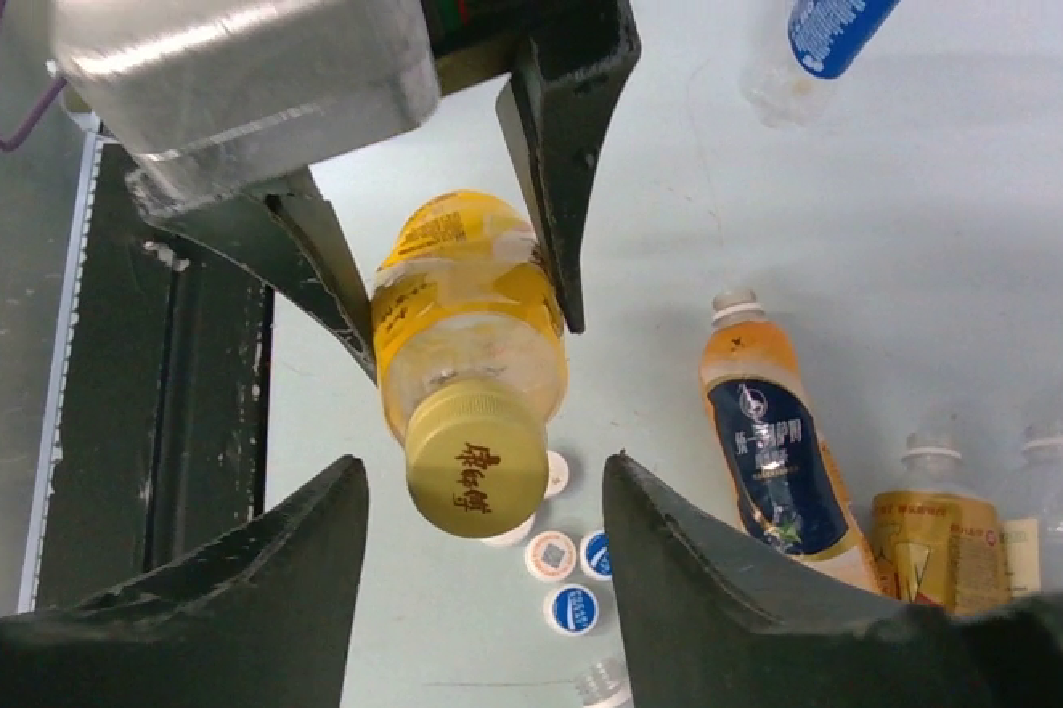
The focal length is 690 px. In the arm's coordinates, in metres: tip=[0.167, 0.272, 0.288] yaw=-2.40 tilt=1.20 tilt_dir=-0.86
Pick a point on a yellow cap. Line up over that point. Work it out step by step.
Yellow cap: at (472, 434)
Where the gripper would land: (482, 469)
Gap right in the image ≈ -0.003 m
Gap up in the image ≈ 0.004 m
Image right, in the arm's axes = (cos(yaw), sin(yaw)) = (cos(-2.40), sin(-2.40)) = (-0.737, -0.675)
Image up, in the arm's axes = (-sin(yaw), cos(yaw)) = (0.675, -0.737)
Move = gap right * image right + gap up * image up = -0.003 * (-0.737, -0.675) + 0.004 * (0.675, -0.737) = (0.005, -0.001) m
Goal = tip + move = (0.167, 0.272) + (0.005, -0.001) = (0.172, 0.271) m
Distance to move = sqrt(0.005^2 + (-0.001)^2) = 0.005 m
Lined up to begin with (within 0.02 m)? 0.005 < 0.02, so yes
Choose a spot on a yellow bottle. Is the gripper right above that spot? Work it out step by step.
Yellow bottle: at (468, 325)
Where the gripper would land: (482, 469)
Gap right in the image ≈ -0.002 m
Gap up in the image ≈ 0.040 m
Image right, in the arm's axes = (cos(yaw), sin(yaw)) = (cos(-2.40), sin(-2.40)) = (-0.737, -0.675)
Image up, in the arm's axes = (-sin(yaw), cos(yaw)) = (0.675, -0.737)
Move = gap right * image right + gap up * image up = -0.002 * (-0.737, -0.675) + 0.040 * (0.675, -0.737) = (0.028, -0.028) m
Goal = tip + move = (0.167, 0.272) + (0.028, -0.028) = (0.195, 0.244) m
Distance to move = sqrt(0.028^2 + (-0.028)^2) = 0.040 m
Lined up (within 0.02 m)? 0.040 >= 0.02, so no
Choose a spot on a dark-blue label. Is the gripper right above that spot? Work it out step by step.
Dark-blue label: at (794, 520)
Where the gripper would land: (482, 469)
Gap right in the image ≈ 0.185 m
Gap up in the image ≈ 0.017 m (as if seen from straight overhead; perspective puts the point's pixel below the landing spot)
Image right, in the arm's axes = (cos(yaw), sin(yaw)) = (cos(-2.40), sin(-2.40)) = (-0.737, -0.675)
Image up, in the arm's axes = (-sin(yaw), cos(yaw)) = (0.675, -0.737)
Move = gap right * image right + gap up * image up = 0.185 * (-0.737, -0.675) + 0.017 * (0.675, -0.737) = (-0.125, -0.137) m
Goal = tip + move = (0.167, 0.272) + (-0.125, -0.137) = (0.042, 0.135) m
Distance to move = sqrt((-0.125)^2 + (-0.137)^2) = 0.185 m
Lined up (within 0.02 m)? 0.185 >= 0.02, so no
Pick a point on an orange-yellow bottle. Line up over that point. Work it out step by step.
Orange-yellow bottle: at (776, 453)
Where the gripper would land: (482, 469)
Gap right in the image ≈ 0.179 m
Gap up in the image ≈ 0.055 m
Image right, in the arm's axes = (cos(yaw), sin(yaw)) = (cos(-2.40), sin(-2.40)) = (-0.737, -0.675)
Image up, in the arm's axes = (-sin(yaw), cos(yaw)) = (0.675, -0.737)
Move = gap right * image right + gap up * image up = 0.179 * (-0.737, -0.675) + 0.055 * (0.675, -0.737) = (-0.095, -0.161) m
Goal = tip + move = (0.167, 0.272) + (-0.095, -0.161) = (0.072, 0.111) m
Distance to move = sqrt((-0.095)^2 + (-0.161)^2) = 0.187 m
Lined up to begin with (within 0.02 m)? 0.187 >= 0.02, so no
